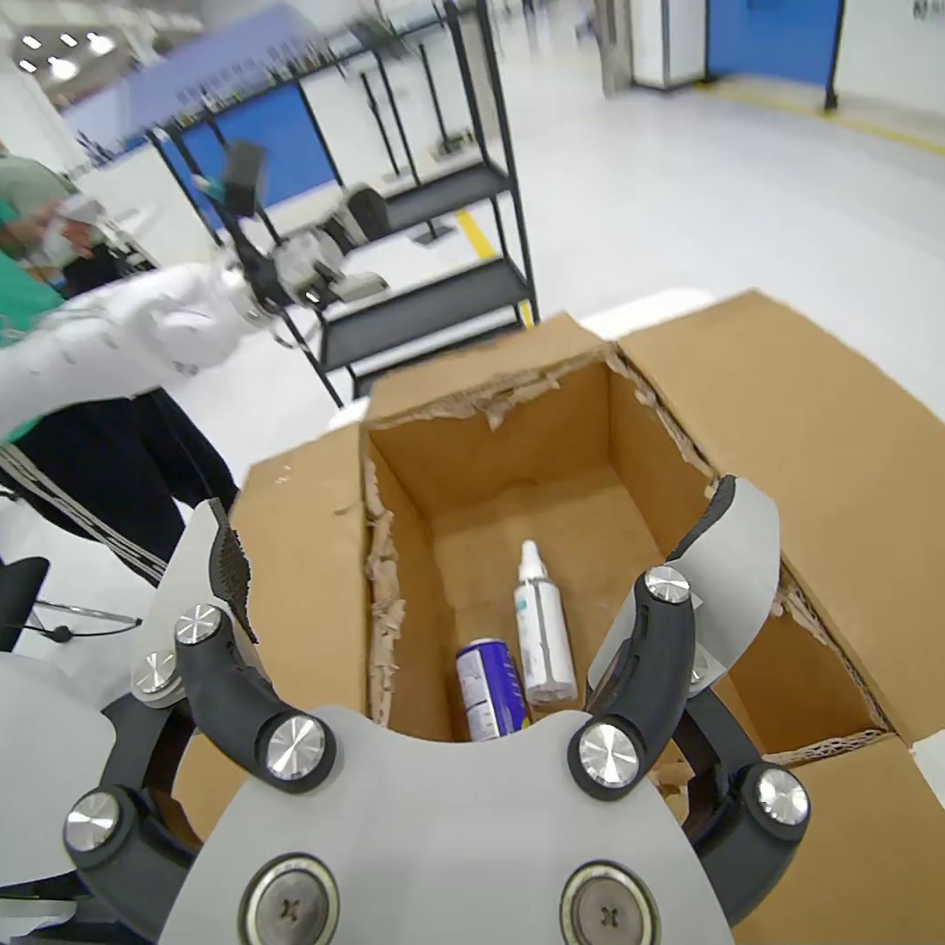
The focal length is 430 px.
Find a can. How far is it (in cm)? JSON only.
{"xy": [485, 685], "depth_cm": 32.0}
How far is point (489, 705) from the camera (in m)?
0.312
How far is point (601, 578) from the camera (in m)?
0.389
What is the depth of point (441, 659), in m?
0.354
